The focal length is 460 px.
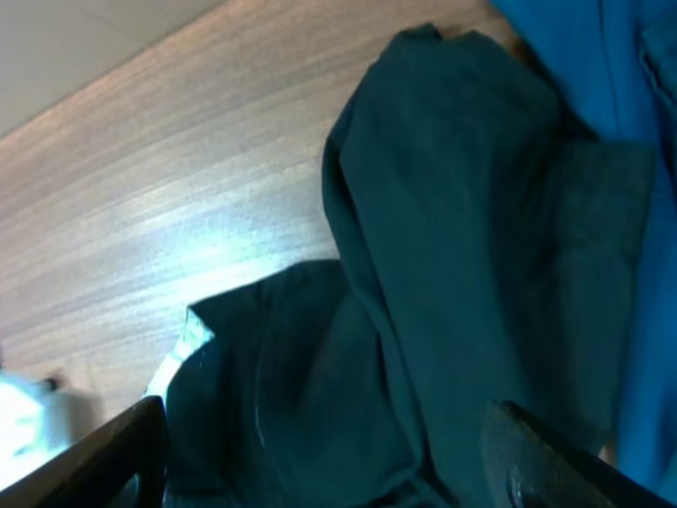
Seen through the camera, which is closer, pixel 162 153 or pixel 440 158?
pixel 440 158

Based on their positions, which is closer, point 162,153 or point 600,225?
point 600,225

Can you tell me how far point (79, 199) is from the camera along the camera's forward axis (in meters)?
0.49

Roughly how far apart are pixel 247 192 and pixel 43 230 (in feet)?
0.95

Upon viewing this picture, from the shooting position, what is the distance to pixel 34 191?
524 millimetres

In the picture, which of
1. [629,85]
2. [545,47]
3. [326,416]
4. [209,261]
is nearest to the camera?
[629,85]

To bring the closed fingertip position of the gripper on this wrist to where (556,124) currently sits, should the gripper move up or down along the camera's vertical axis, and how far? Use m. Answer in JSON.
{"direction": "up", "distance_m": 0.111}

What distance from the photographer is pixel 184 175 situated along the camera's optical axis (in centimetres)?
42.4

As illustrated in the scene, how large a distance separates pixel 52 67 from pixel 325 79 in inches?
11.26

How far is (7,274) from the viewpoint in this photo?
21.51 inches

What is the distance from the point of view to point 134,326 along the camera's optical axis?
451 mm

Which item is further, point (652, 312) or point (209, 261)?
point (209, 261)

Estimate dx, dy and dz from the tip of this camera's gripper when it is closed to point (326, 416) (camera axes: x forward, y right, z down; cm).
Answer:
(21.8, -0.7, 7.7)

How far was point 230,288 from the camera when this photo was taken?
40.0 centimetres

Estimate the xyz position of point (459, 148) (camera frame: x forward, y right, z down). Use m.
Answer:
(0.251, 0.066, -0.058)

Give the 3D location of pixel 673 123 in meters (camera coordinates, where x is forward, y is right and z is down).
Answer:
(0.238, 0.175, -0.068)

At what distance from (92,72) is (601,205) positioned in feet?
1.58

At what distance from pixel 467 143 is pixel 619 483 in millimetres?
213

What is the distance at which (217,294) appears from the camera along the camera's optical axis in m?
0.40

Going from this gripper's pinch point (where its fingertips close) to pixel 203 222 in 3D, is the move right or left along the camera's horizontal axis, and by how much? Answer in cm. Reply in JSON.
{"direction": "left", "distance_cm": 12.1}

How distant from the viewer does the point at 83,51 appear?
42.9 cm

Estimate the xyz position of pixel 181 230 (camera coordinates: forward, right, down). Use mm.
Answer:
(425, -147, -22)

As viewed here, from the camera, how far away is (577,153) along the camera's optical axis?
26.2cm

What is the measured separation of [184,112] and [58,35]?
0.12 m

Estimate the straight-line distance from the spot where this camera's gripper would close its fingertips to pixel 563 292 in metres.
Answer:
0.20

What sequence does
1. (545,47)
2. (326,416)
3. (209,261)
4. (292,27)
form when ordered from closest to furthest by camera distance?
(545,47), (326,416), (292,27), (209,261)

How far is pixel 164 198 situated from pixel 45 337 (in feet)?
0.77
